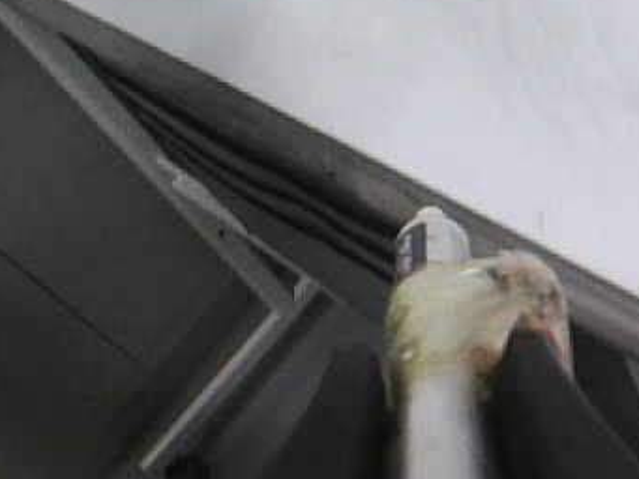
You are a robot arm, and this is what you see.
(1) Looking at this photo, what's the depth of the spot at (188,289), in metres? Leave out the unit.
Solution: 1.364
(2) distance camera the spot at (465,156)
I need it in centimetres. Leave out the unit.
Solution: 33.0
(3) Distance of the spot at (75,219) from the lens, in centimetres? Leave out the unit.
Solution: 119.6
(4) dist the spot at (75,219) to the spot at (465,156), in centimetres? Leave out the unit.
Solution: 93.5
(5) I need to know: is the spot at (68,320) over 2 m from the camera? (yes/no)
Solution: No.
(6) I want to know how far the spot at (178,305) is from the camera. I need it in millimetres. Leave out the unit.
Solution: 1370
